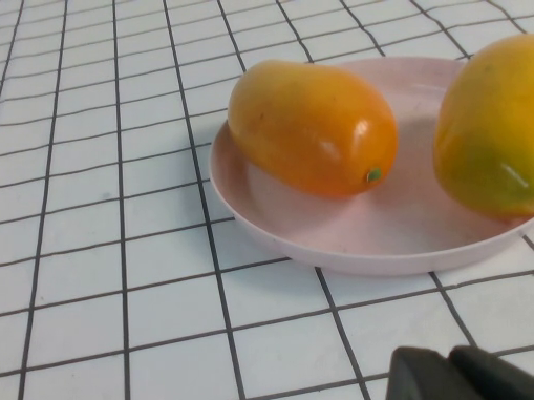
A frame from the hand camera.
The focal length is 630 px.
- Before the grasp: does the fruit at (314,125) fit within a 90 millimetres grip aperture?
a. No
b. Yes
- b
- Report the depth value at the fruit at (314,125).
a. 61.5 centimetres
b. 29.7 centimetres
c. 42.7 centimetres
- b
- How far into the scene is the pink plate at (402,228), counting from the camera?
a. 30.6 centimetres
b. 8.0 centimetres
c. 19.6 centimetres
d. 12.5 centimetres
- a
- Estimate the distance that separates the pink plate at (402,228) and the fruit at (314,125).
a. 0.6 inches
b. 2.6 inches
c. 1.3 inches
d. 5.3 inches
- b
